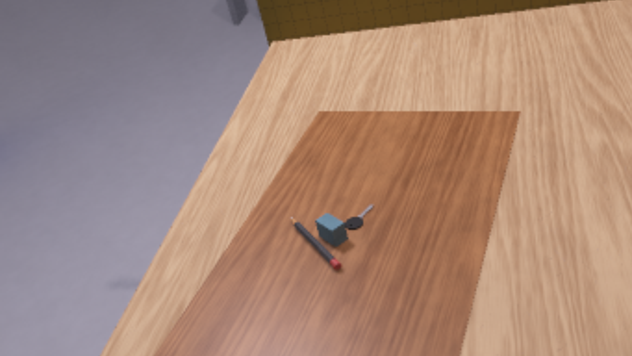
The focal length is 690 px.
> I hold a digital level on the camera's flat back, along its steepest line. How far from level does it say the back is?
Approximately 57 deg
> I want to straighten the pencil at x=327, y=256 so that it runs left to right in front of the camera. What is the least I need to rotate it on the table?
Approximately 61 deg
